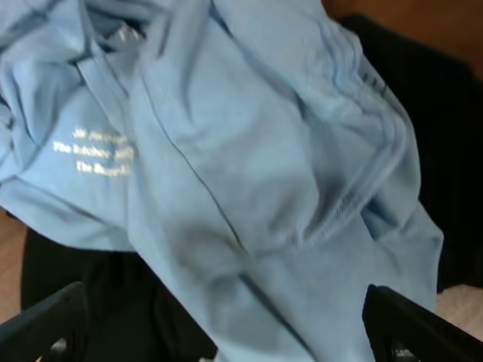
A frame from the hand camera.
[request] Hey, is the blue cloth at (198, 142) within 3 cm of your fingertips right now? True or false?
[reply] False
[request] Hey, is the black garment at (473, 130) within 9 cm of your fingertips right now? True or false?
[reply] False
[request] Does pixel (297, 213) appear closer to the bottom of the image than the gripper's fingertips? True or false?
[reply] False
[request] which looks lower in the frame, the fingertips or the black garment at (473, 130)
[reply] The fingertips
